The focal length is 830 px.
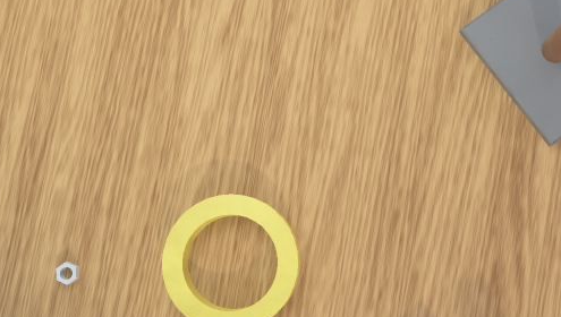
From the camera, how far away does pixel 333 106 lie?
2.268ft

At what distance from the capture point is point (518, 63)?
26.21 inches

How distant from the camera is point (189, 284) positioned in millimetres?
673

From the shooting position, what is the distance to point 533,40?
667 mm

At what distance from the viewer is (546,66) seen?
663 mm

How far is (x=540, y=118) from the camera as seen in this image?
0.66m

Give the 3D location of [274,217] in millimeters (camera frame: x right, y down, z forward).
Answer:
(-4, 47, 662)

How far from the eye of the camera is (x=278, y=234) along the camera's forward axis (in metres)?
0.66

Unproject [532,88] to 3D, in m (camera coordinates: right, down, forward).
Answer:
(0.205, -0.057, 0.663)

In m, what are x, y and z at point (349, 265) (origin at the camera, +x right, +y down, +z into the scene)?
(0.057, 0.088, 0.677)

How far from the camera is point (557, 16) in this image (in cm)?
66.7

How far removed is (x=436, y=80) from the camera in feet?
2.25
